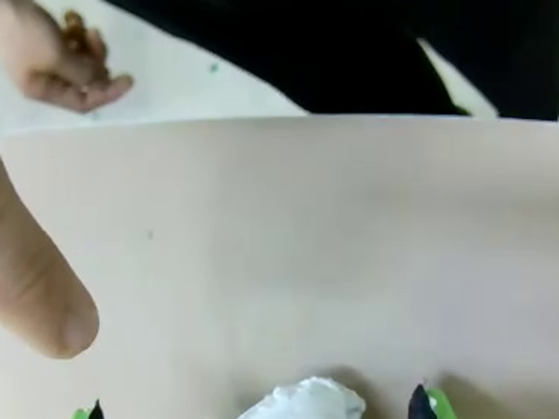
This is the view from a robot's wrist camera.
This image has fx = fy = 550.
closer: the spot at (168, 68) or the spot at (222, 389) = spot at (222, 389)
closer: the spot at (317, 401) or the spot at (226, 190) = spot at (317, 401)
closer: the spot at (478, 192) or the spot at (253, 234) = spot at (478, 192)
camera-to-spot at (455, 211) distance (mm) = 157
